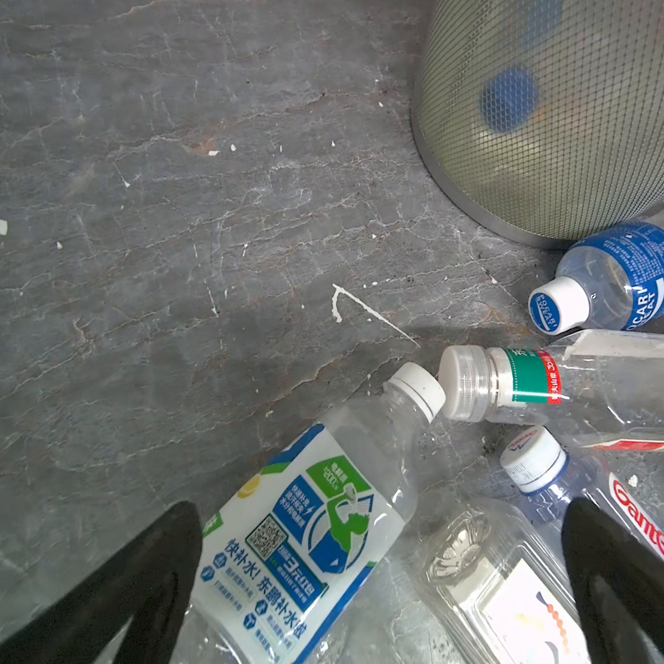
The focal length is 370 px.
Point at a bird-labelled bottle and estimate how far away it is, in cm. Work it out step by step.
Pixel: (296, 540)
Edges: (258, 472), (377, 561)
Apparent span = √((377 - 258)² + (561 - 472)²) = 149 px
True span ≈ 6.0 cm
Distance from the camera = focal length · true span / apparent span = 370 · 6.0 / 149 = 14.9 cm
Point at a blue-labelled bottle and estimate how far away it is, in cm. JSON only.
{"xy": [628, 273], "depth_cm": 22.1}
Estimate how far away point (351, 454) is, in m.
0.158
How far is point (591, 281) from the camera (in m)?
0.228
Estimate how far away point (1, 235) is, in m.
0.222
